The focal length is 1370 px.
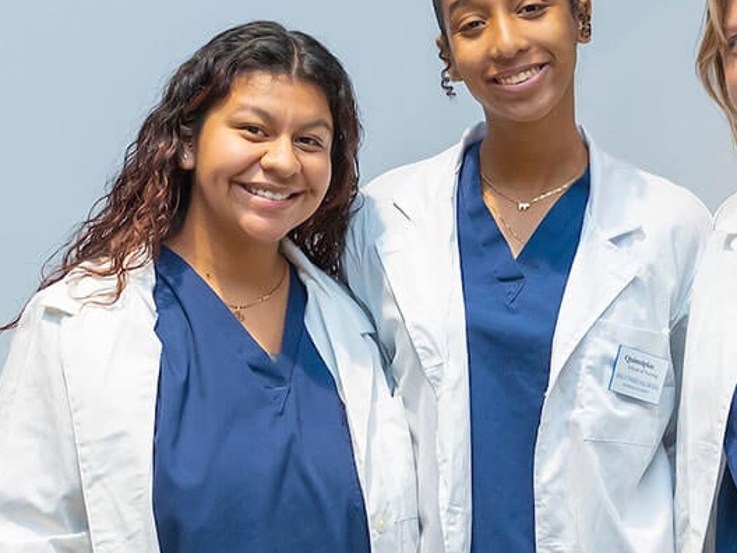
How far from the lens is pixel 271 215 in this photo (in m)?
1.52

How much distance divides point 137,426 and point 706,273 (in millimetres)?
673

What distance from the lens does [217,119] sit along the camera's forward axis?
155 centimetres

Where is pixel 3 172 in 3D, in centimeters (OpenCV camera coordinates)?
(-60, -17, 235)

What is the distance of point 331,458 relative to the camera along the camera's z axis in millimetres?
1480

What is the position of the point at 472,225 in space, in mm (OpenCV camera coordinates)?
(131, -64, 1711)

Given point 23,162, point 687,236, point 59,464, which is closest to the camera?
point 59,464

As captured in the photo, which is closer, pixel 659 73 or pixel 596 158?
pixel 596 158

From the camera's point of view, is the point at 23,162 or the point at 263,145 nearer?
the point at 263,145

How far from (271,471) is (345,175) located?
16.7 inches

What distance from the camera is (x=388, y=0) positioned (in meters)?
2.41

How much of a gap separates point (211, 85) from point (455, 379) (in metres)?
0.43

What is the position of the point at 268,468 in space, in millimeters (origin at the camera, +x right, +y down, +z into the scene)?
(-104, 201, 1441)

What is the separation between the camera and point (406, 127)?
242 cm

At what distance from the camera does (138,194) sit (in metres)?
1.59

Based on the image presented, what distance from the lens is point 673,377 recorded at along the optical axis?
1656mm

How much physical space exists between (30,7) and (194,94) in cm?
90

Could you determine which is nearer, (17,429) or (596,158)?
(17,429)

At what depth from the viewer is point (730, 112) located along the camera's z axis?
1648 mm

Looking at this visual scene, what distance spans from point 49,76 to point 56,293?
948 millimetres

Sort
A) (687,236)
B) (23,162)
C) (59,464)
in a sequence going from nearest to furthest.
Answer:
(59,464), (687,236), (23,162)

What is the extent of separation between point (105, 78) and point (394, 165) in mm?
507

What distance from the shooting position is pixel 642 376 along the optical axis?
1600mm
